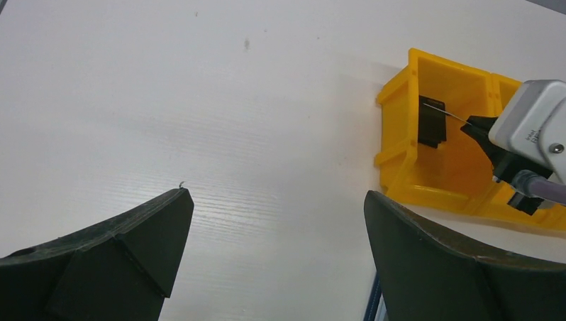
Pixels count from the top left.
(1) Where along the depth axis is the point at x=102, y=184, counting from the camera? No need to be exact.
Solution: around 0.31 metres
(2) Where along the depth axis is the point at x=298, y=39, counting from the camera? No need to be exact.
Solution: around 0.42 metres
(3) Where along the depth axis is the point at x=388, y=218, counting from the camera? No need to be exact.
Solution: around 0.11 metres
(4) Where along the depth axis is the point at x=434, y=254, counting from the camera? No need to be exact.
Solution: around 0.08 metres
(5) Where along the depth axis is the point at x=113, y=266, counting from the camera? No need to be exact.
Solution: around 0.08 metres
